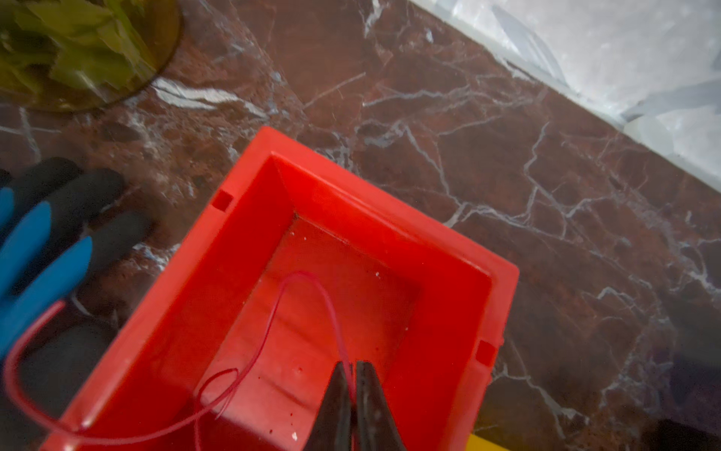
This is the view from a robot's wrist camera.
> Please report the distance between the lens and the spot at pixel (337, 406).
69 mm
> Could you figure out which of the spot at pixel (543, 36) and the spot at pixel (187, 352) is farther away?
the spot at pixel (543, 36)
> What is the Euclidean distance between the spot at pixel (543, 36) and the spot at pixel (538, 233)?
176 mm
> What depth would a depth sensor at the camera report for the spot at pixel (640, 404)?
170 mm
